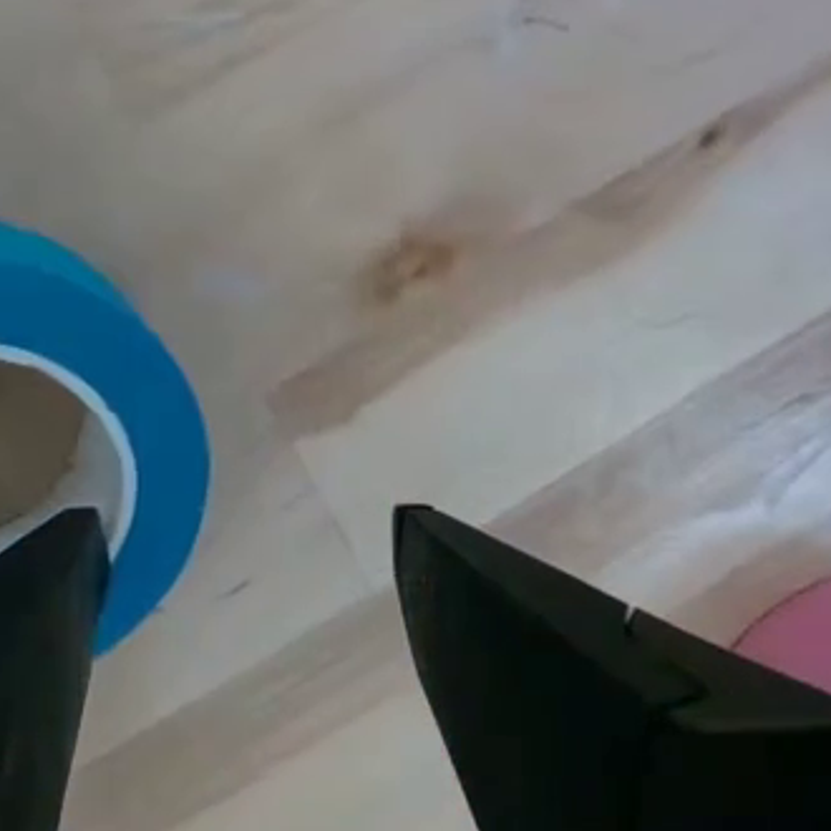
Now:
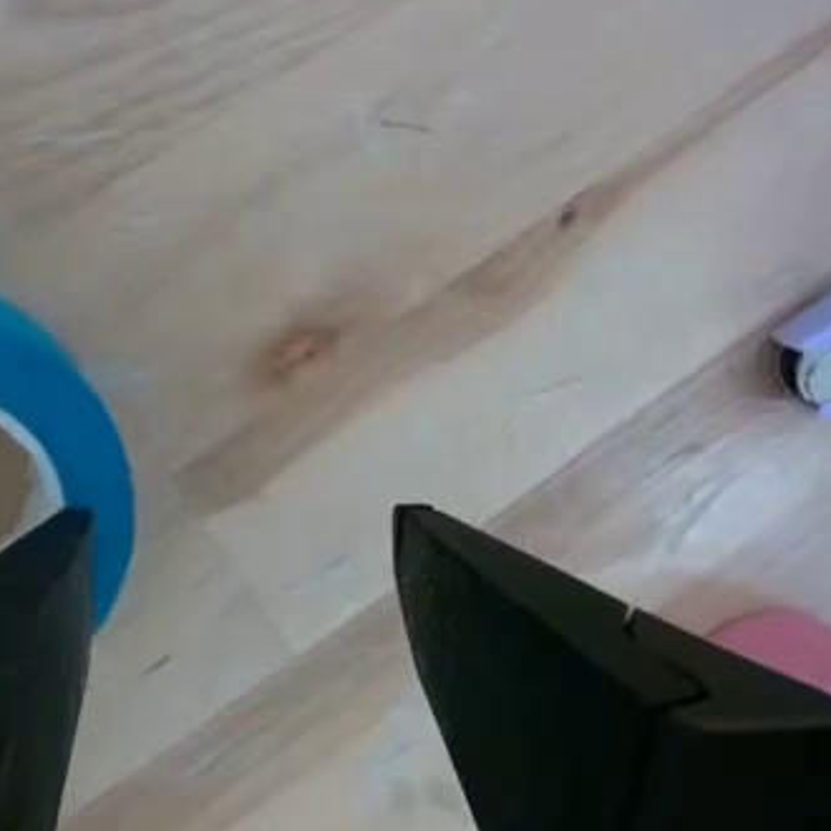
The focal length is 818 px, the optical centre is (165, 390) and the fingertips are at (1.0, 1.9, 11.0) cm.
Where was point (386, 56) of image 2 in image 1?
out of view
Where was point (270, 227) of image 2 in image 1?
[393, 130]
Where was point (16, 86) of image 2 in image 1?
out of view
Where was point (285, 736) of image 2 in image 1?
[357, 669]
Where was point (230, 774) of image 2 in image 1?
[300, 703]
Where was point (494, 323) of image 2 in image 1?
[618, 248]
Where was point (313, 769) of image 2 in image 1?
[381, 704]
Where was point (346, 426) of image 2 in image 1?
[451, 351]
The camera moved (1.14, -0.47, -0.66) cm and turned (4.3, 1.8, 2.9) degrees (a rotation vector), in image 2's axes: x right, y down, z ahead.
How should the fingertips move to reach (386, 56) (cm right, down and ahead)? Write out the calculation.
Same point in image 1: out of view, so can't triangulate
Depth ≈ 12.8 cm
Right of the camera = (x − centre x) × depth ÷ focal length = (386 − 165) × 12.8 ÷ 818 = 3.5 cm
Down from the camera = (y − centre y) × depth ÷ focal length = (56 − 390) × 12.8 ÷ 818 = -5.2 cm
Offset = (right, down, depth) − fingertips = (3.5, -5.2, 12.8) − (1.0, 1.9, 11.0) = (2.5, -7.1, 1.8) cm
If I closed now, would that point be between the fingertips? no
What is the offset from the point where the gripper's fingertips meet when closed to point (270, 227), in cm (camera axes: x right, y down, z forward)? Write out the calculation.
Same point in image 1: (393, 130)
Lens distortion: small
Corrected for the turn = (393, 130) rotated by (-4.3, -1.8, -2.9) degrees = (350, 188)
Disparity in x = 350 − 270 = 80 px
Pixels from centre = 350 − 165 = 185 px
Depth = (focal length × move right − pixels from centre × move ahead) ÷ disparity = (818 × 1.14 − 185 × (-0.66)) ÷ 80 = (932.52 − (-122.1)) ÷ 80 = 1054.62 ÷ 80 = 13.2 cm
Right of the camera = (x − centre x) × depth ÷ focal length = (270 − 165) × 13.2 ÷ 818 = 1.7 cm
Down from the camera = (y − centre y) × depth ÷ focal length = (227 − 390) × 13.2 ÷ 818 = -2.6 cm
Offset = (right, down, depth) − fingertips = (1.7, -2.6, 13.2) − (1.0, 1.9, 11.0) = (0.7, -4.5, 2.2) cm
If I closed now, would that point be between the fingertips? no
